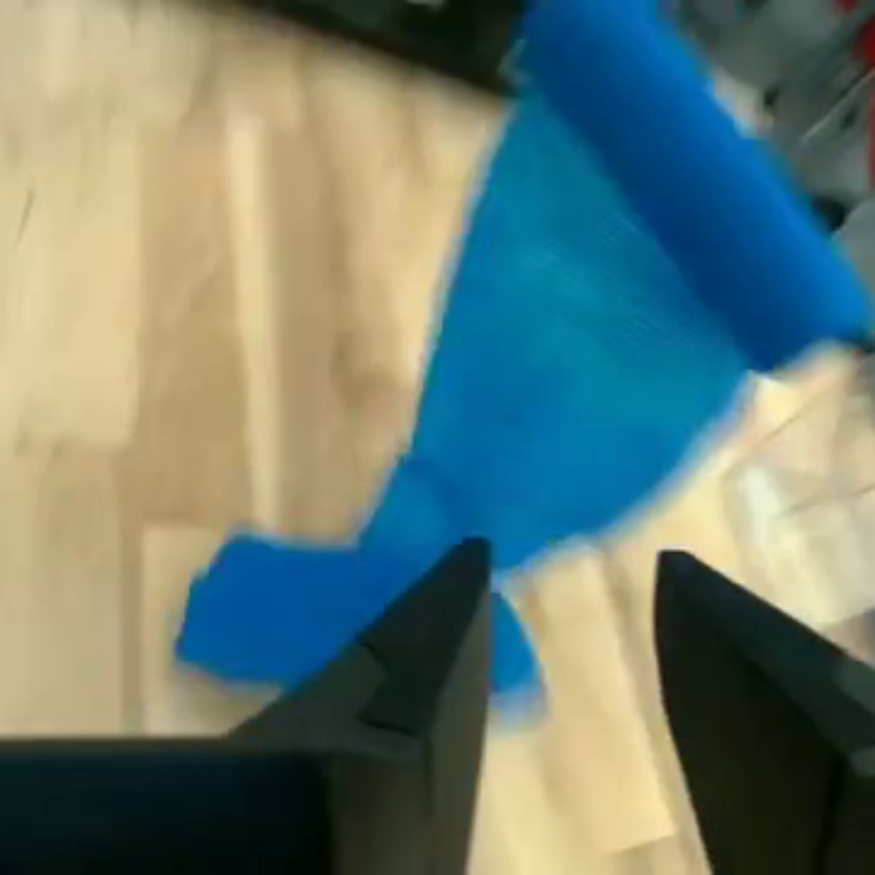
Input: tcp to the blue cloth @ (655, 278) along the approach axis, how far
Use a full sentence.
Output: In the pointing direction, the distance still to close between the jaws and the blue cloth @ (655, 278) is 1.6 in.
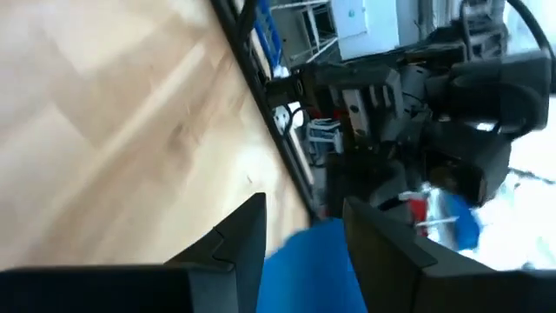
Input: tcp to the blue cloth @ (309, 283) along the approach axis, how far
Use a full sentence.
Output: In the pointing direction, the distance still to close between the jaws and the blue cloth @ (309, 283) is 0.9 in.
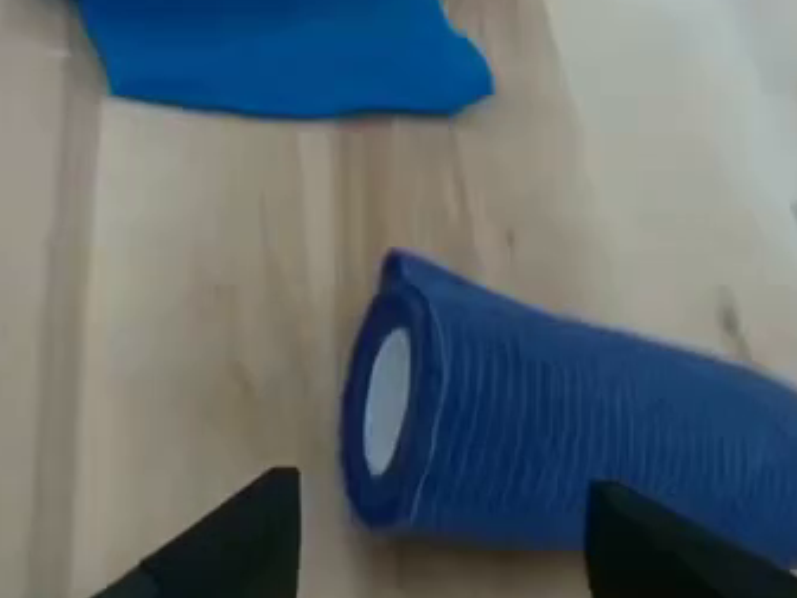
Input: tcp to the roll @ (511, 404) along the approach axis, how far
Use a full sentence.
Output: In the pointing direction, the distance still to close between the jaws and the roll @ (511, 404) is 0.8 in.
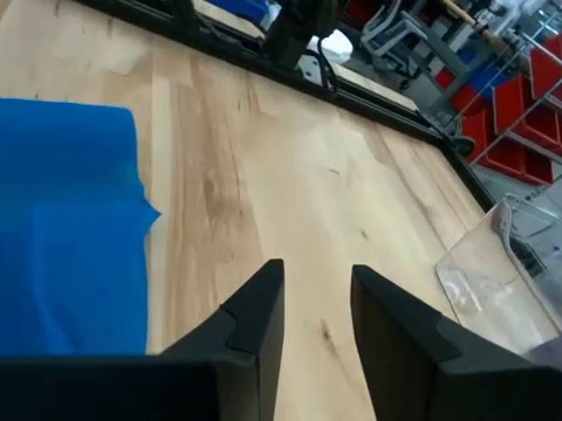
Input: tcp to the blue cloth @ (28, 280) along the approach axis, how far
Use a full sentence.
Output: In the pointing direction, the distance still to close between the jaws and the blue cloth @ (28, 280) is 3.1 in.
